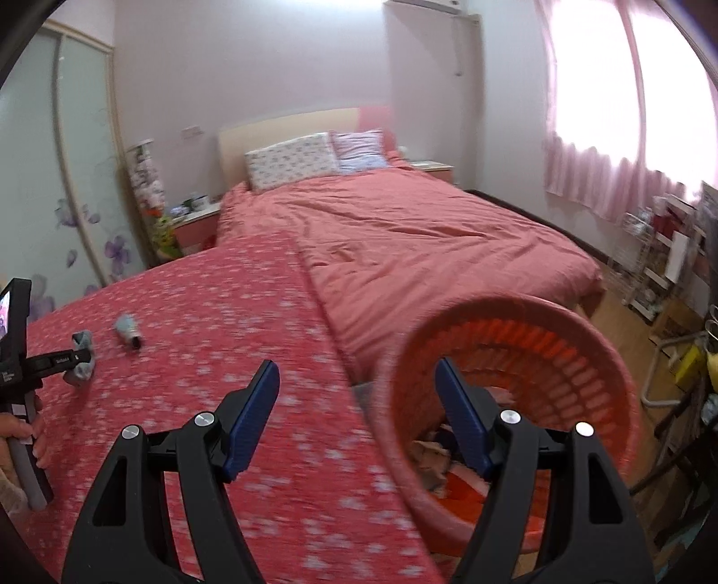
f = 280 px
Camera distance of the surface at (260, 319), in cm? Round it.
about 29 cm
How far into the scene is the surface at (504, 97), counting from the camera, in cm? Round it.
about 194 cm
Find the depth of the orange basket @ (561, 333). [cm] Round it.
about 27 cm
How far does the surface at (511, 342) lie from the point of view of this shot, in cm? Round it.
about 32 cm
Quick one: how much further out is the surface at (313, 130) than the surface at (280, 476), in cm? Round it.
about 176 cm
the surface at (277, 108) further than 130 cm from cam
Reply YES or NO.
YES
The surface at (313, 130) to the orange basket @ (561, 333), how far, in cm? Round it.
about 221 cm
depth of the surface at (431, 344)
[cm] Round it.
about 30 cm
